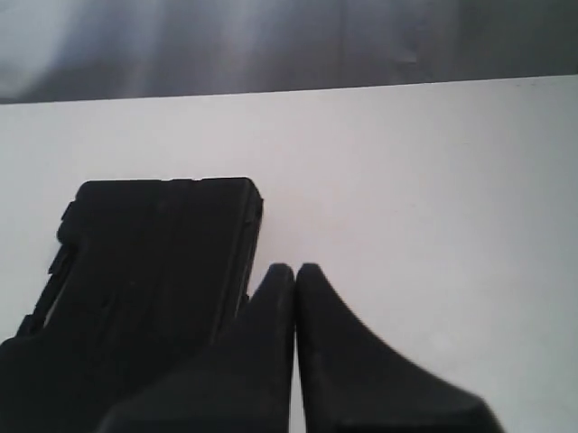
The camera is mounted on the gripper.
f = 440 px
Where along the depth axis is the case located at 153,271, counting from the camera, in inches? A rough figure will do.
approx. 17 inches
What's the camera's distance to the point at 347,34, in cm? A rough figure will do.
approx. 73 centimeters
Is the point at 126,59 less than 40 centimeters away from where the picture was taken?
no
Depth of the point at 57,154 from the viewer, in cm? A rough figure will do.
approx. 65 centimeters
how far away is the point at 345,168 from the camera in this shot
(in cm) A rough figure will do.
approx. 54 centimeters
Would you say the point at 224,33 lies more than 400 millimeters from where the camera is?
yes
